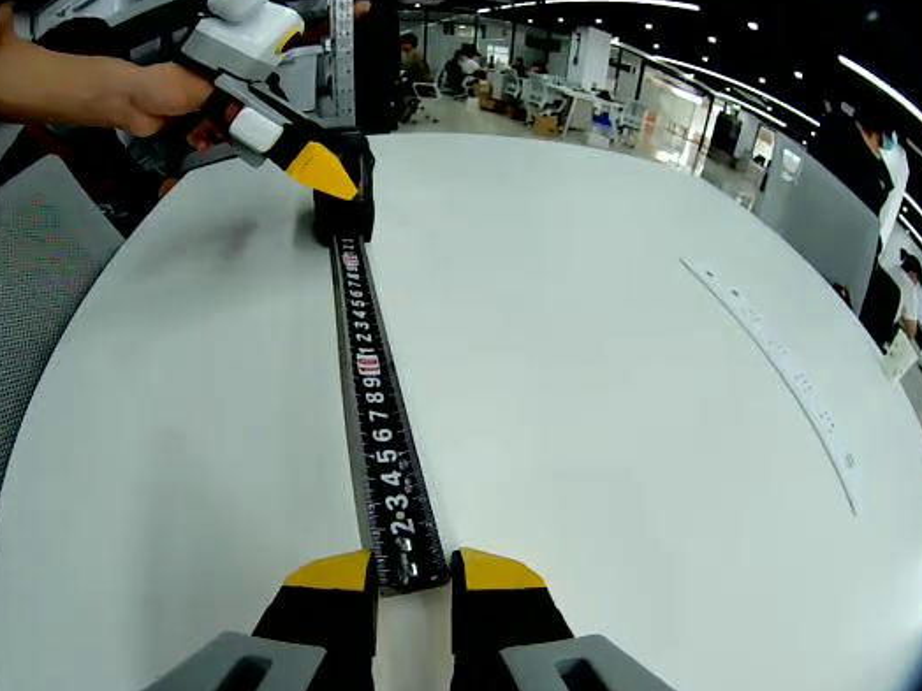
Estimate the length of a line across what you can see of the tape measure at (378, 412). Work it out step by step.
True size: about 2.5 cm
Edges: (347, 420), (404, 406)
Size in pixels = sqrt((404 - 347)^2 + (420 - 406)^2) = 59 px
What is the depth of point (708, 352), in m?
0.205
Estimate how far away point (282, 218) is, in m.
0.308
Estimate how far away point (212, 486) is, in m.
0.140
